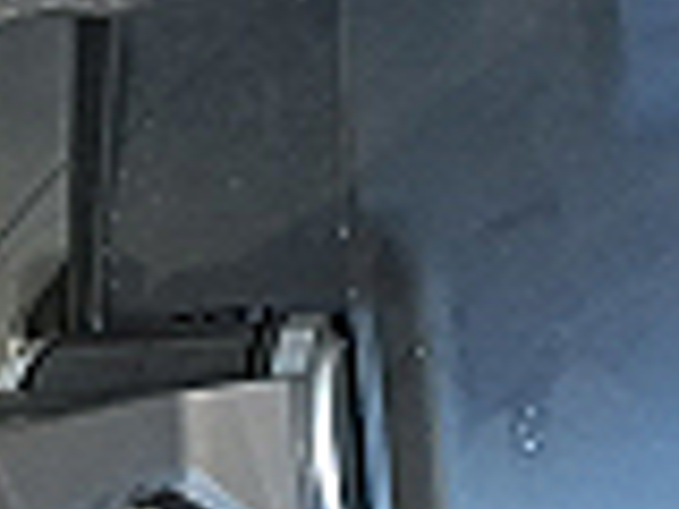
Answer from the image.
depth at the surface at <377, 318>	40.6cm.
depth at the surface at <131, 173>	48.3cm.
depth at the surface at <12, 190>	48.1cm.
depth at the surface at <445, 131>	42.1cm.
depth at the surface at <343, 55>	45.4cm.
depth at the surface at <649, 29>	40.4cm.
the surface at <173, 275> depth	45.9cm.
